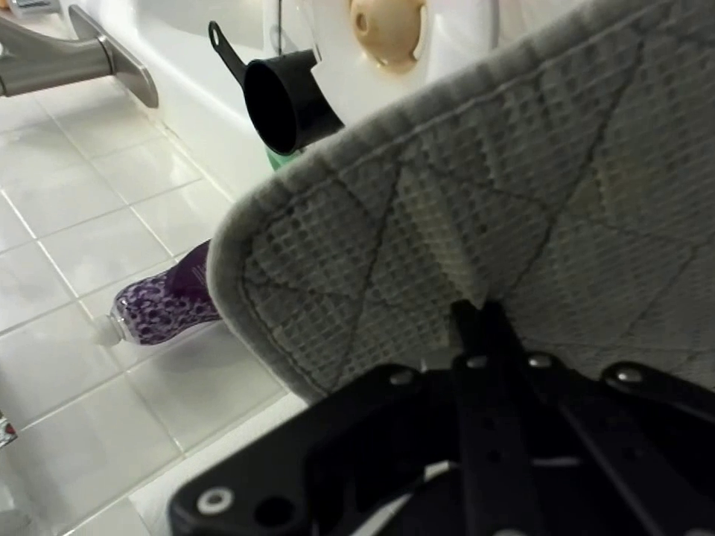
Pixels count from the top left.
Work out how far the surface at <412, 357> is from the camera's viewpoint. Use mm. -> 172 mm
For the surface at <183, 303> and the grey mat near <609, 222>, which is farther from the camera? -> The surface at <183, 303>
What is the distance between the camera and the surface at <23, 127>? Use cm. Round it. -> 76 cm
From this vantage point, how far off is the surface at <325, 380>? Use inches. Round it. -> 7 in
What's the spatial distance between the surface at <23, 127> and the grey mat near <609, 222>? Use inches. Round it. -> 32 in
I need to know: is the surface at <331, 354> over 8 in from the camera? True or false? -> False
